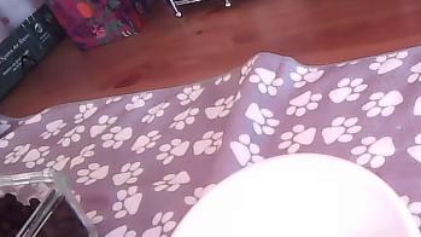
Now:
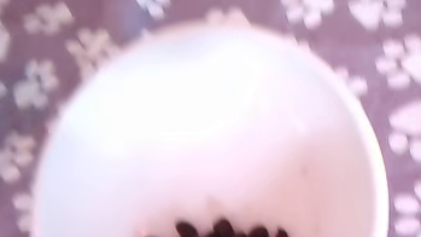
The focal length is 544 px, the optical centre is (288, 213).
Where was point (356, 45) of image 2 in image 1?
[414, 177]
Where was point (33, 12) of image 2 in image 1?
[160, 178]
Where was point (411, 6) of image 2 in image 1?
out of view
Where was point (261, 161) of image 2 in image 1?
out of view
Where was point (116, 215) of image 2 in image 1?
out of view
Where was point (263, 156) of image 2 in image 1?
out of view
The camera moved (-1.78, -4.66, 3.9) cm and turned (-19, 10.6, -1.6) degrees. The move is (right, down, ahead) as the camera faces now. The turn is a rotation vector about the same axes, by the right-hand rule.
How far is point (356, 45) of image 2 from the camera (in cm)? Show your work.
Match in image 1: (414, 177)
Lens distortion: small
Without the rotation = (414, 177) rotated by (19, -10.6, 1.6) degrees = (320, -10)
Shift in y = -10 − 45 = -55 px
Pixels from centre = -10 − 213 = -223 px
Depth = (focal length × move down − pixels from centre × move ahead) / shift = (544 × (-4.66) − (-223) × 3.9) / (-55) = (-2535.04 − (-869.7)) / (-55) = -1665.34 / (-55) = 30.3 cm
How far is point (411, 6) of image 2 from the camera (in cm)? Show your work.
Match in image 1: out of view, so can't triangulate
Estimated depth ≈ 30.3 cm
